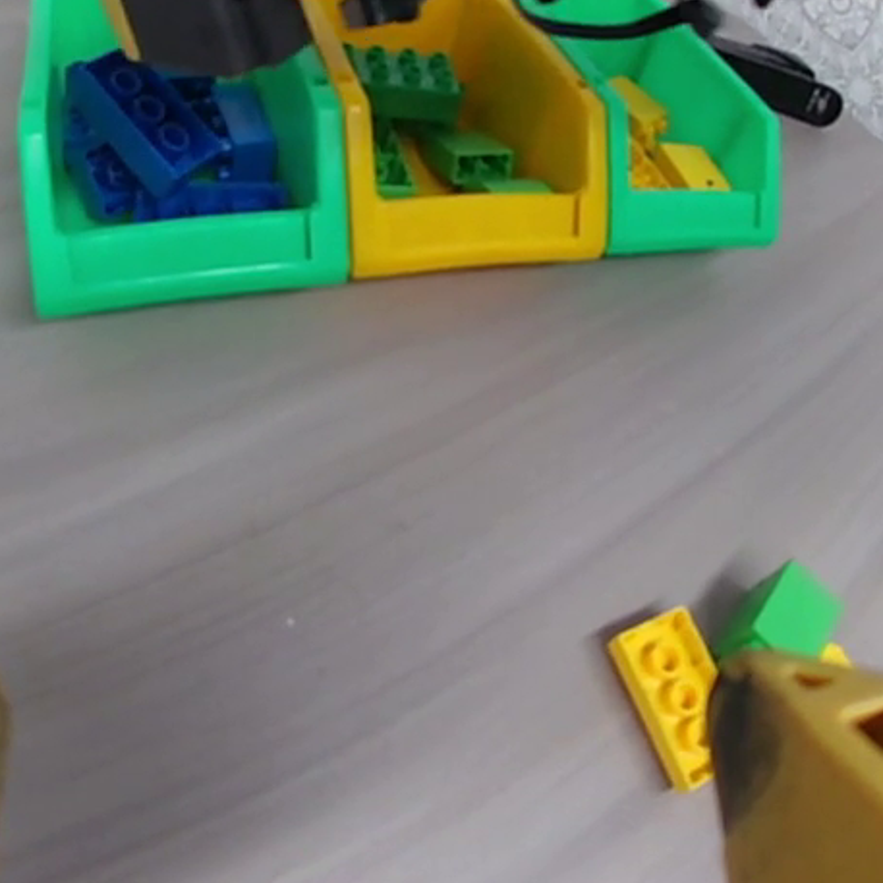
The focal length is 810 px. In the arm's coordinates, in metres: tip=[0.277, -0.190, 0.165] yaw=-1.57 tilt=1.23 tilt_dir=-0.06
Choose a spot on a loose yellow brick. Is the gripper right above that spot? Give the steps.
Loose yellow brick: pixel (667, 694)
Going straight down, the gripper lands at: (255, 835)
Offset right in the image: about 0.138 m
Offset up in the image: about 0.043 m
Image right, in the arm's axes = (cos(yaw), sin(yaw)) = (cos(-1.57), sin(-1.57)) = (0.001, -1.000)
Image up, in the arm's axes = (-sin(yaw), cos(yaw)) = (1.000, 0.001)
Move = offset right * image right + offset up * image up = 0.138 * (0.001, -1.000) + 0.043 * (1.000, 0.001) = (0.043, -0.138) m
New position = tip + move = (0.277, -0.190) + (0.043, -0.138) = (0.320, -0.328) m
Length of the move = sqrt(0.043^2 + (-0.138)^2) = 0.145 m
Lined up (within 0.02 m)? 0.145 >= 0.02, so no
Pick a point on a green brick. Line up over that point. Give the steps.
Green brick: pixel (785, 611)
Going straight down, the gripper lands at: (255, 835)
Offset right in the image: about 0.182 m
Offset up in the image: about 0.064 m
Image right, in the arm's axes = (cos(yaw), sin(yaw)) = (cos(-1.57), sin(-1.57)) = (0.001, -1.000)
Image up, in the arm's axes = (-sin(yaw), cos(yaw)) = (1.000, 0.001)
Move = offset right * image right + offset up * image up = 0.182 * (0.001, -1.000) + 0.064 * (1.000, 0.001) = (0.064, -0.182) m
New position = tip + move = (0.277, -0.190) + (0.064, -0.182) = (0.341, -0.372) m
Length of the move = sqrt(0.064^2 + (-0.182)^2) = 0.193 m
Lined up before the move (within 0.02 m)? 0.193 >= 0.02, so no
